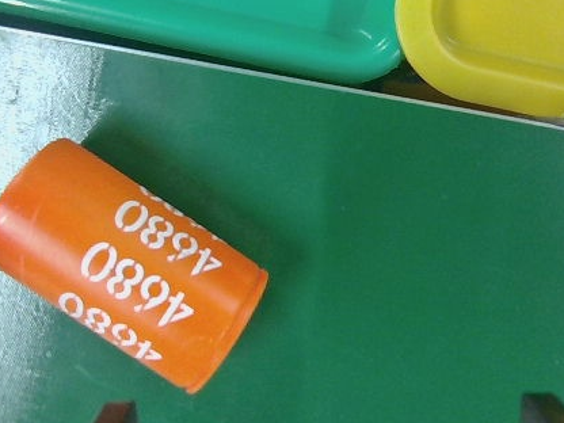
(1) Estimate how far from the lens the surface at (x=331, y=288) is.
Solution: Close to 224 millimeters.
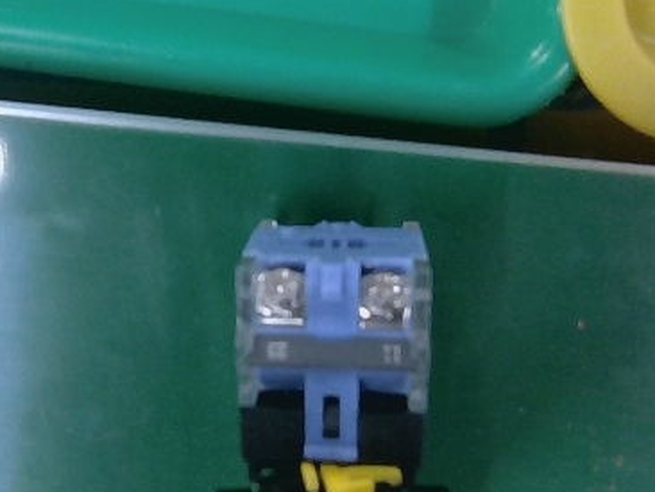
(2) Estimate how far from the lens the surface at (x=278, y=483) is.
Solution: Close to 143 millimeters.
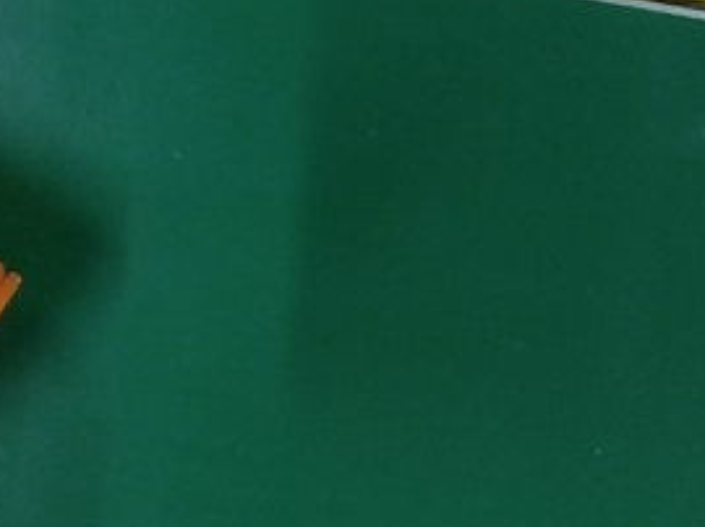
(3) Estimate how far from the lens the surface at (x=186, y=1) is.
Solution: Close to 208 millimeters.
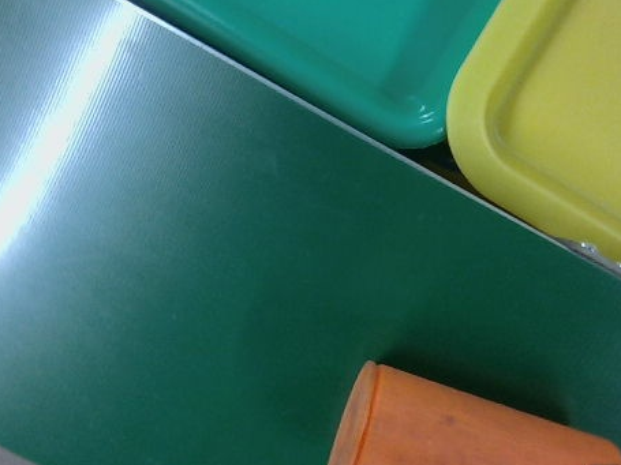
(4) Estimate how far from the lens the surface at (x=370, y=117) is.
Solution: Close to 245 millimeters.
